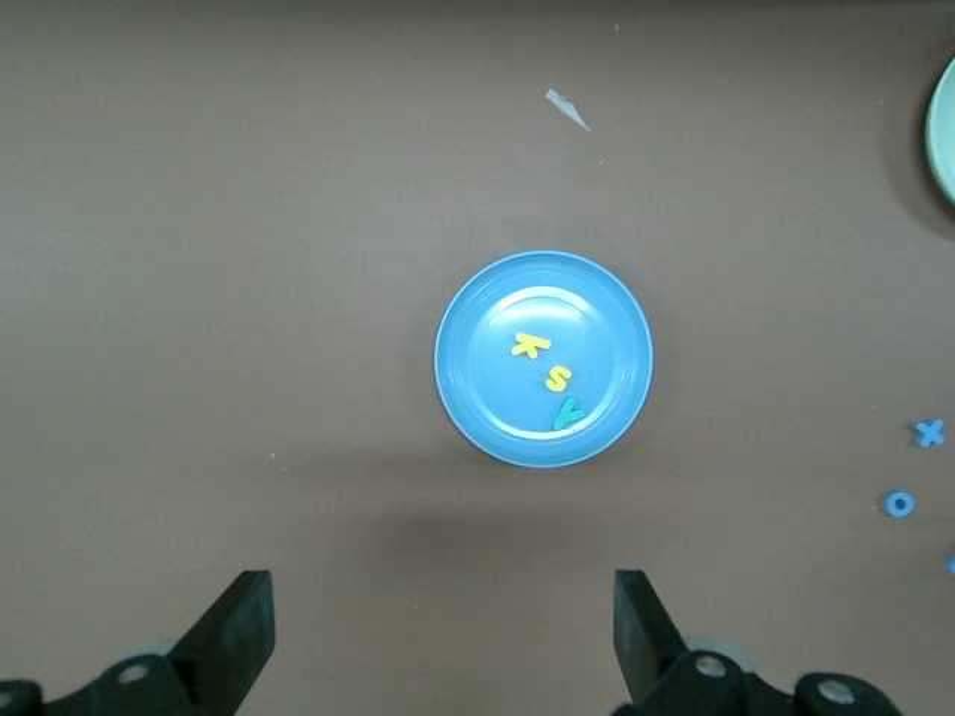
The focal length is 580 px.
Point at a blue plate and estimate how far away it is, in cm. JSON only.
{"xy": [545, 349], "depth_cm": 54.3}
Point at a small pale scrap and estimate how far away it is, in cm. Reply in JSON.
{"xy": [561, 103], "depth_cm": 53.8}
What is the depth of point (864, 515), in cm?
56.0
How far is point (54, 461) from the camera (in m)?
0.553
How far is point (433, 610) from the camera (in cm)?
56.2
